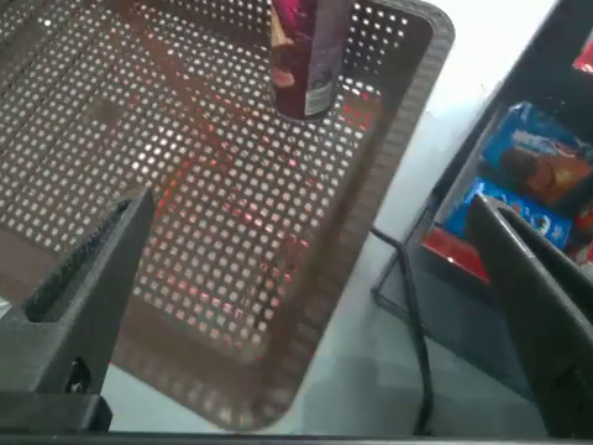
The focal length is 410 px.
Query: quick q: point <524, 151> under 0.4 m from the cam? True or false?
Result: False
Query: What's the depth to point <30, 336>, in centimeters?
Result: 7.2 cm
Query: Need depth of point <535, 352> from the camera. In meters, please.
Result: 0.097 m
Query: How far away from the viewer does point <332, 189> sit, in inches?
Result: 14.4 in
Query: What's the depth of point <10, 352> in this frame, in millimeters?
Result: 69 mm
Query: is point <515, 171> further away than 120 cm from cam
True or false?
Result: False
